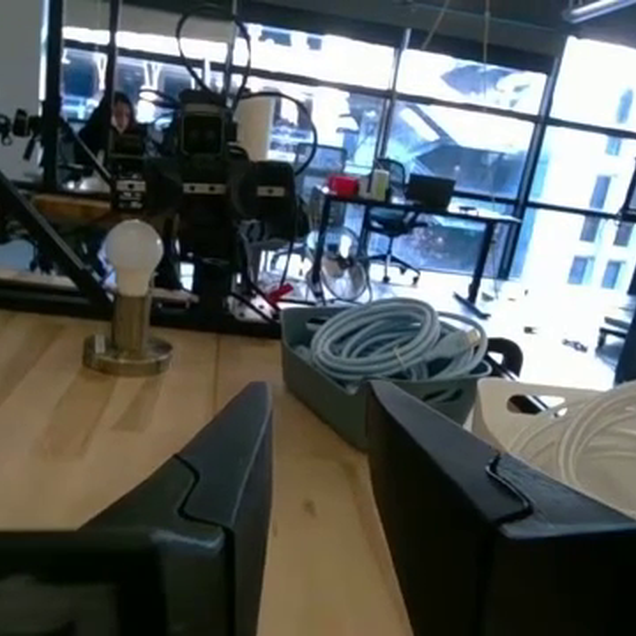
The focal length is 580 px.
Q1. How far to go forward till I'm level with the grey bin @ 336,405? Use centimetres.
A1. 37.4

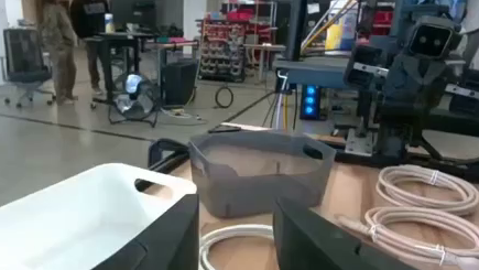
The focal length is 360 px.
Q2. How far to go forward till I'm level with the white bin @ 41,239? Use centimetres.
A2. 21.3

